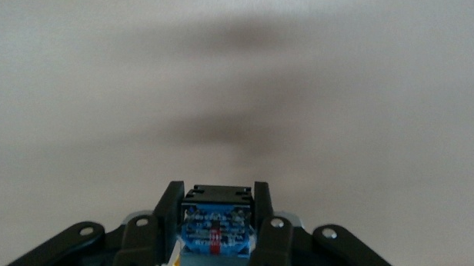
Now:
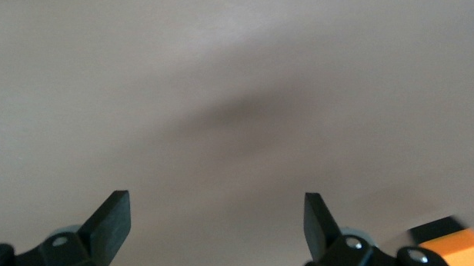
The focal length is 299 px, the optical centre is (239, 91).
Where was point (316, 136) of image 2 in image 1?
[372, 179]
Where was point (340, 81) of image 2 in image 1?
[432, 110]
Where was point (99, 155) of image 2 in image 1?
[50, 134]
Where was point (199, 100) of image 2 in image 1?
[215, 88]
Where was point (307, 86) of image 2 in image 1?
[381, 105]
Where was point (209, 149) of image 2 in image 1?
[213, 162]
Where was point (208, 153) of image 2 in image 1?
[209, 167]
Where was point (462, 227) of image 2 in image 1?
out of view
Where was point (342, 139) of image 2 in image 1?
[407, 191]
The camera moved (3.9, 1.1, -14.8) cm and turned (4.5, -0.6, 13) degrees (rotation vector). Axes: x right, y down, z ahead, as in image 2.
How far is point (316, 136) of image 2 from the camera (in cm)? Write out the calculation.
Match in image 1: (372, 179)
Lens distortion: small
Without the rotation = (372, 179) rotated by (-4.5, 0.6, -13) degrees = (398, 172)
Parallax in x = 398 - 316 = 82 px
Pixels from centre = 398 - 239 = 159 px
Depth = (focal length · move right - pixels from centre · move ahead) / parallax = (299 · 3.9 - 159 · (-14.8)) / 82 = (1166.1 - (-2353.2)) / 82 = 3519.3 / 82 = 42.9 cm
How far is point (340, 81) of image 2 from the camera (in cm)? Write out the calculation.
Match in image 1: (432, 110)
Lens distortion: small
Without the rotation = (432, 110) rotated by (-4.5, 0.6, -13) degrees = (439, 89)
Parallax in x = 439 - 340 = 99 px
Pixels from centre = 439 - 239 = 200 px
Depth = (focal length · move right - pixels from centre · move ahead) / parallax = (299 · 3.9 - 200 · (-14.8)) / 99 = (1166.1 - (-2960)) / 99 = 4126.1 / 99 = 41.7 cm
